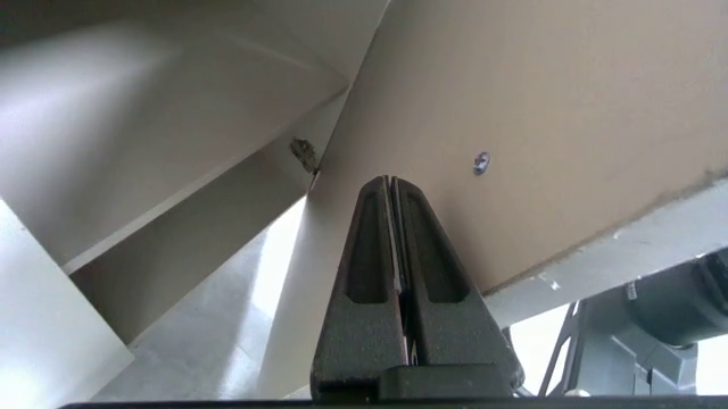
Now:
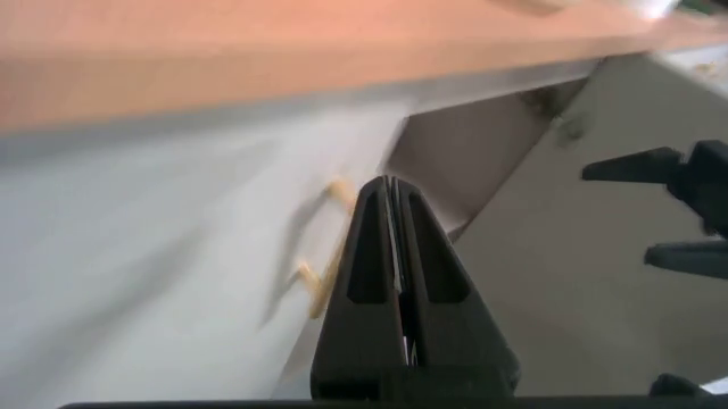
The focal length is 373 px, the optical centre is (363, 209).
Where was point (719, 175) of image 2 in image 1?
out of view
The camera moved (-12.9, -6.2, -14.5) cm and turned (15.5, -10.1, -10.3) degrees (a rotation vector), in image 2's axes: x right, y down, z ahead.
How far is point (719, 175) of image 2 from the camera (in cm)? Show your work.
In image 1: out of view, so can't triangulate
Depth by eye ≈ 27.6 cm
